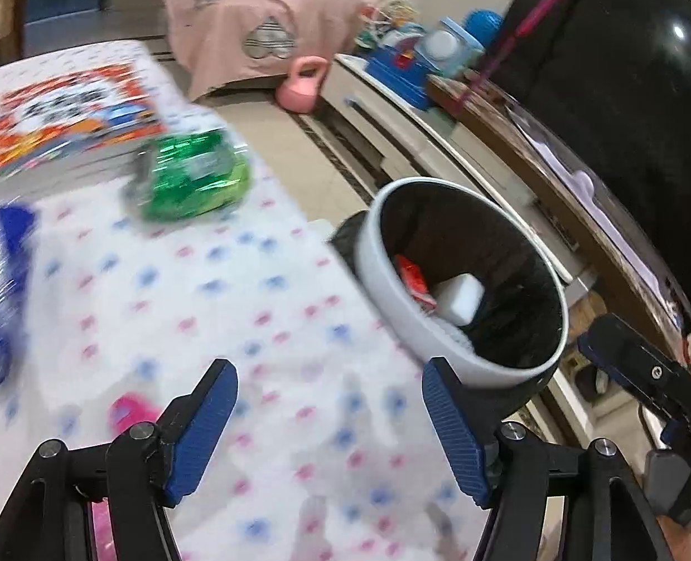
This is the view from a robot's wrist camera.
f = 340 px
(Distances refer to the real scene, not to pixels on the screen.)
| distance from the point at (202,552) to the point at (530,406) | 100.0 cm |
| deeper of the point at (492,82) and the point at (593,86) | the point at (492,82) |
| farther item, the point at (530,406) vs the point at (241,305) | the point at (530,406) |
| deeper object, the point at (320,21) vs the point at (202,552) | the point at (320,21) |
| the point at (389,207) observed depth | 29.3 cm |
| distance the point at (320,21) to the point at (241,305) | 135.2 cm |
